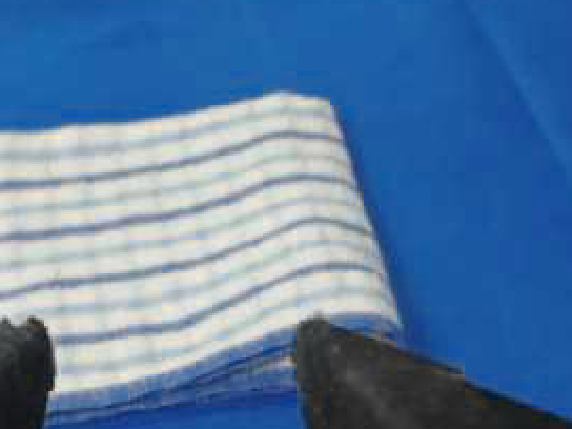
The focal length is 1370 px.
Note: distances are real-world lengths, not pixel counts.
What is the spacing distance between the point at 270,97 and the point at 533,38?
11.6 cm

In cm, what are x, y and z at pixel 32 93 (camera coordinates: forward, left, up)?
(56.2, 10.4, 5.0)

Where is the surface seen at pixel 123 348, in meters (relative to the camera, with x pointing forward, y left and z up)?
(0.448, 0.054, -0.044)

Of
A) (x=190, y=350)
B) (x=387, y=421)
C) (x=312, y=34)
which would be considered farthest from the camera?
(x=312, y=34)

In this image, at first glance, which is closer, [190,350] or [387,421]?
[387,421]

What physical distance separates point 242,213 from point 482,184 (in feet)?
0.30

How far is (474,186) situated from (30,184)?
16.5 centimetres

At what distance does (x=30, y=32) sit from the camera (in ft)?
1.95

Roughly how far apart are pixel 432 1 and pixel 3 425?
49.4 cm

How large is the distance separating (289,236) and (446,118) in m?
0.10

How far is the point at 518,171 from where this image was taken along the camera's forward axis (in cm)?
51.6

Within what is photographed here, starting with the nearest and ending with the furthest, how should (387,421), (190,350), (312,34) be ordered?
(387,421) → (190,350) → (312,34)

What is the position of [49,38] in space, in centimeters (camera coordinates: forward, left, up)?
(59.2, 10.2, 7.6)

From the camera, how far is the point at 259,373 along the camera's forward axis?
44.0 cm

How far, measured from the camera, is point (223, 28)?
59.2 cm

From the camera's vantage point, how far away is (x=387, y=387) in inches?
4.76

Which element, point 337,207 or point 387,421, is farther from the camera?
point 337,207

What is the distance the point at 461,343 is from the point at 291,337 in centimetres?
5.8

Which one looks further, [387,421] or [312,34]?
[312,34]

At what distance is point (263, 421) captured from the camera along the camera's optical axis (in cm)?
43.2

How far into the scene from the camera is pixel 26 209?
0.50 meters

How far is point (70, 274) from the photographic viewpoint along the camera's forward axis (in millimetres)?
475

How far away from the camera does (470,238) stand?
49.1 centimetres
